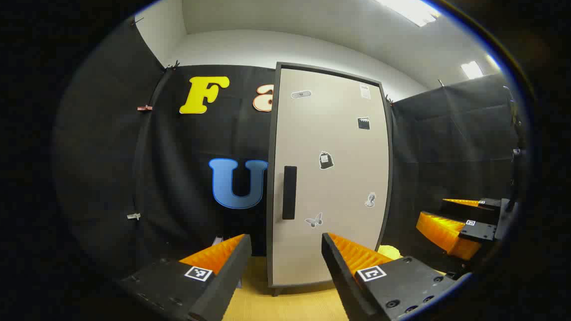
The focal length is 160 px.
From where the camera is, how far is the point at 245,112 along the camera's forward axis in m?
0.857

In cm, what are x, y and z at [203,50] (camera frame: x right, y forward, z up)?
(-67.1, 86.9, 102.4)

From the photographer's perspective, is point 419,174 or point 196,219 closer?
point 196,219

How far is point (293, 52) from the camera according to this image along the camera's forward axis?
1.049 metres

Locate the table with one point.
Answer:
(292,310)

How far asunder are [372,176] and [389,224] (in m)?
1.096

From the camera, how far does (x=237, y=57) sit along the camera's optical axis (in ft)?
3.067

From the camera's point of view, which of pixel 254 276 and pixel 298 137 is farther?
pixel 254 276

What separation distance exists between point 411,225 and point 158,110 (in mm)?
2256

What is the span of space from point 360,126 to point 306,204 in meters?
0.293

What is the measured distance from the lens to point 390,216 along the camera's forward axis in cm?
107.7

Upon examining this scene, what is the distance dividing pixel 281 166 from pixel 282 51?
122.5 cm

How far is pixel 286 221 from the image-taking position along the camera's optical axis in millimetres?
384

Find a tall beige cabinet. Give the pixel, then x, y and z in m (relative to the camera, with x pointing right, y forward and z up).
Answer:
(329,178), at (0.115, 0.400, -0.053)

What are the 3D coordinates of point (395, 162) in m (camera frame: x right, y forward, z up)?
(0.931, 1.126, -0.023)

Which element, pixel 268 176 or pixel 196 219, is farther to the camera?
pixel 196 219

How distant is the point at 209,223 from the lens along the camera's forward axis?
2.432 ft

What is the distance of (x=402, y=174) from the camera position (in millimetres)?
1114

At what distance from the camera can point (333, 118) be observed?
0.412 metres

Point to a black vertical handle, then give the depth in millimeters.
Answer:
(289, 192), 357 millimeters
